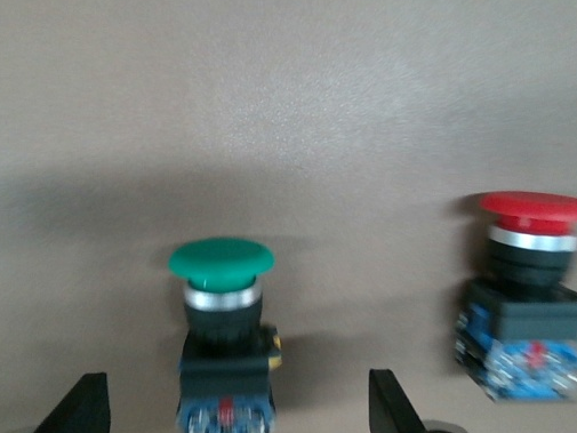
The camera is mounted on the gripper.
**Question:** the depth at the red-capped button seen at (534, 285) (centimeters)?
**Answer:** 16.8

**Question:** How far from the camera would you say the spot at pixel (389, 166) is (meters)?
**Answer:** 0.180

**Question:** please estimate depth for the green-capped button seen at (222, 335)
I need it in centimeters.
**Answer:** 15.9

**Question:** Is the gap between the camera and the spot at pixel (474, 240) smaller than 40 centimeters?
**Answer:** yes

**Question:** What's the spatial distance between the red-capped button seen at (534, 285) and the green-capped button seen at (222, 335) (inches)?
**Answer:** 4.6

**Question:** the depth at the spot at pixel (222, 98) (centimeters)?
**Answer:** 16.9

